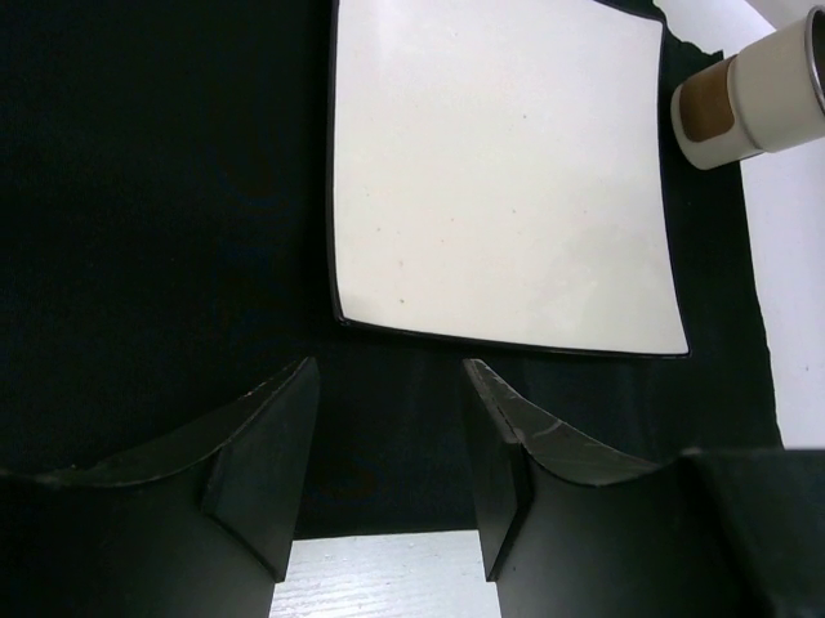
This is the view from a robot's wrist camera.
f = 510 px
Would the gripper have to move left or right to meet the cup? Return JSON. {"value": "right"}
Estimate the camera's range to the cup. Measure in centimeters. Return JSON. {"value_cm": 30.7}
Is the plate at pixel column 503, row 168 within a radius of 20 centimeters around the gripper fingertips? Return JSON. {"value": true}
